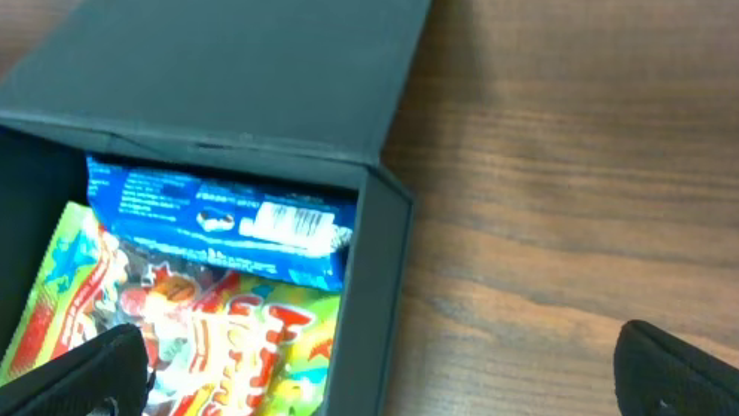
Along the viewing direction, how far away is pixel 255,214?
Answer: It's 0.219 m away.
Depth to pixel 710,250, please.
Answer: Roughly 0.212 m from the viewpoint.
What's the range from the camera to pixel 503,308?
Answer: Its depth is about 0.232 m.
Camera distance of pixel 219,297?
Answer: About 0.234 m.
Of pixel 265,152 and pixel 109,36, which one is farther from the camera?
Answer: Pixel 109,36, I'd say.
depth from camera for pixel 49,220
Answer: Depth: 0.267 m.
